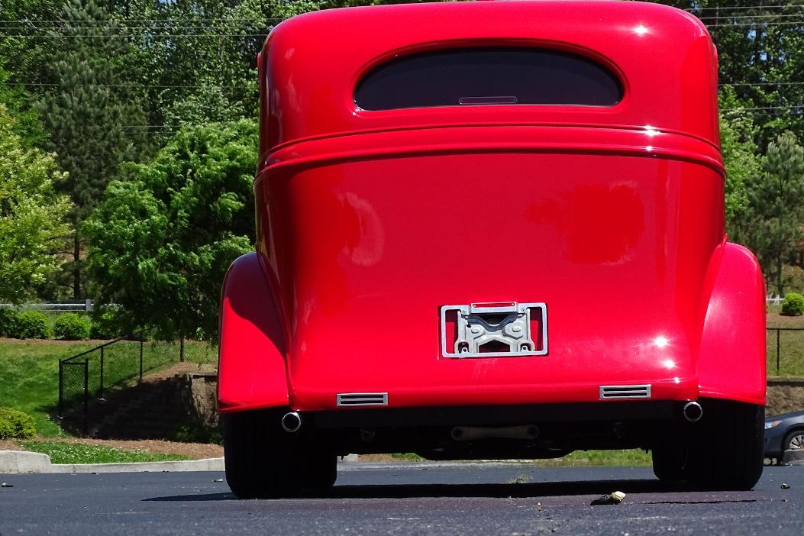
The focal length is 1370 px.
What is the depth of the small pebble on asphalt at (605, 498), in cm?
676.2
